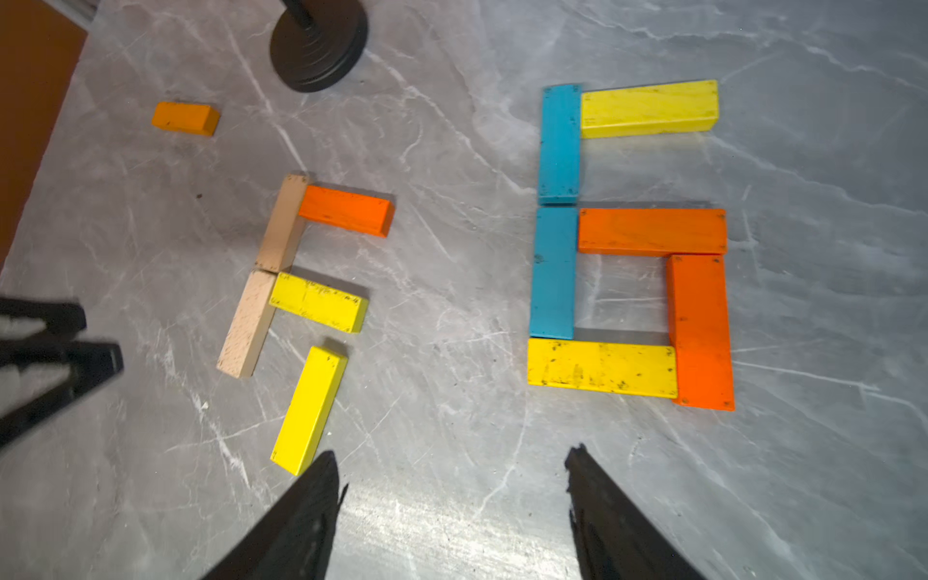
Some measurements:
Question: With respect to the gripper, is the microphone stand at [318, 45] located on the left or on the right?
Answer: Left

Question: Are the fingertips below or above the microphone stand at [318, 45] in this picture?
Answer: Below

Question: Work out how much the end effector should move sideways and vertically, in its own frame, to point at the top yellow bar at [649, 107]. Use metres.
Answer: Right by 0.14 metres, up by 0.09 metres

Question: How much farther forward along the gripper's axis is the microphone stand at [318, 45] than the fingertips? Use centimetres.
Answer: Around 34 centimetres

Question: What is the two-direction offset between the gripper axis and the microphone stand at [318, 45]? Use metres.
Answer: Left by 0.14 metres, up by 0.14 metres

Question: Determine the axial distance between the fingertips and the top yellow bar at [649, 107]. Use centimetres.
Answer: Around 21 centimetres

